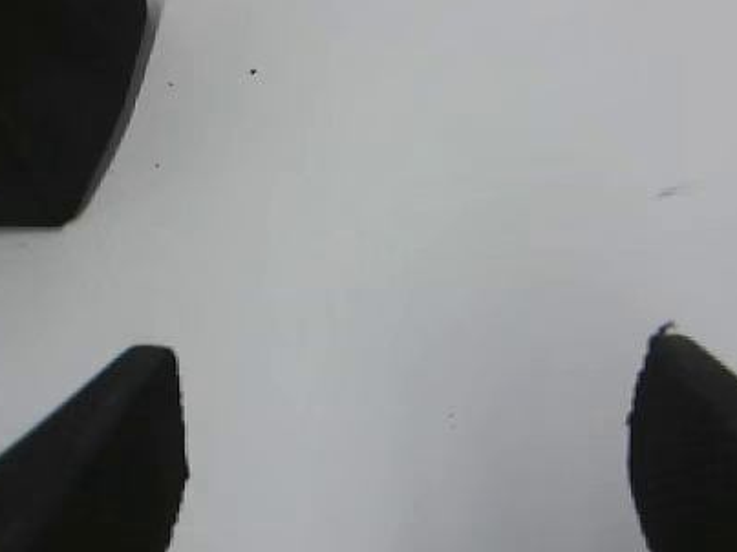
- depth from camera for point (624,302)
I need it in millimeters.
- I'd estimate 372 millimeters.
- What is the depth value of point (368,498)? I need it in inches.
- I'd estimate 13.5 inches.
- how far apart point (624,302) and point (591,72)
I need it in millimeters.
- Looks like 132 millimeters.
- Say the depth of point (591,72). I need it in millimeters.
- Around 439 millimeters.
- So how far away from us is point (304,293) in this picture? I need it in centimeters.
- Its depth is about 39.3 centimeters.
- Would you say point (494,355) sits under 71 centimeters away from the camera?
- Yes.
